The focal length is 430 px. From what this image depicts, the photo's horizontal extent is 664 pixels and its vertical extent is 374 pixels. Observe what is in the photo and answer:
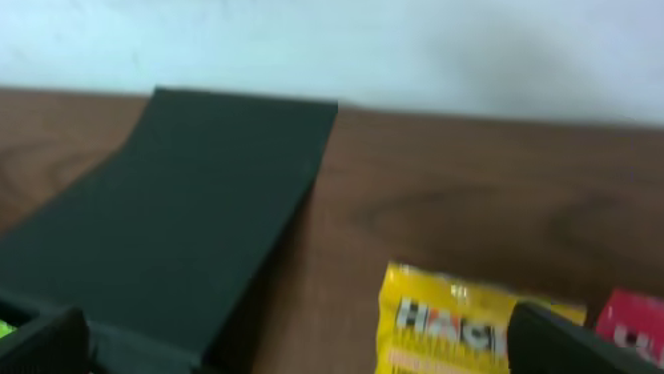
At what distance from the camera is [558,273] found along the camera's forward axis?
293mm

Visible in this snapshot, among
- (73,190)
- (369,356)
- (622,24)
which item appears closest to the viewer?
(369,356)

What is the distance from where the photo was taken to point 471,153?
34.8cm

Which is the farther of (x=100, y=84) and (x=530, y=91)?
(x=100, y=84)

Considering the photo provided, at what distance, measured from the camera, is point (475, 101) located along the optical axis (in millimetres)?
391

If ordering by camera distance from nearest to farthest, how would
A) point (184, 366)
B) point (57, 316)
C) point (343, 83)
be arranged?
point (57, 316), point (184, 366), point (343, 83)

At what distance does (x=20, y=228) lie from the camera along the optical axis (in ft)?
0.99

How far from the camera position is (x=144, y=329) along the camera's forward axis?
230 millimetres

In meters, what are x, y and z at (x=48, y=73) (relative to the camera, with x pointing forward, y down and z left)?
(0.490, -0.138, 0.345)

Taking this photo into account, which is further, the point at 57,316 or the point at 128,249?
the point at 128,249

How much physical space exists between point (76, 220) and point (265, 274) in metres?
0.15

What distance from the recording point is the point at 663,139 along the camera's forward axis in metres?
0.33

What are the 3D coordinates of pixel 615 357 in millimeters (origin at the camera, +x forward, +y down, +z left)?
(73, 27, -45)

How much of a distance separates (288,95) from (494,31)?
0.641 feet

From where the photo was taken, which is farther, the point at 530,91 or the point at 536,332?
the point at 530,91

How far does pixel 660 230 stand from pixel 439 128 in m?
0.16

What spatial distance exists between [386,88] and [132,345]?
0.29 m

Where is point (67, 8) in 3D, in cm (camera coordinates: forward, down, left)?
(40.2, -17.8, 26.4)

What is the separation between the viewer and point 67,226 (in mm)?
304

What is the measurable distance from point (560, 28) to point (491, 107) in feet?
0.28

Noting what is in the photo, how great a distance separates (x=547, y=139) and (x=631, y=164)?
55 millimetres

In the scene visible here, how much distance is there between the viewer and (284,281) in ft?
1.03

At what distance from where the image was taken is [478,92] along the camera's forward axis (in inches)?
15.06
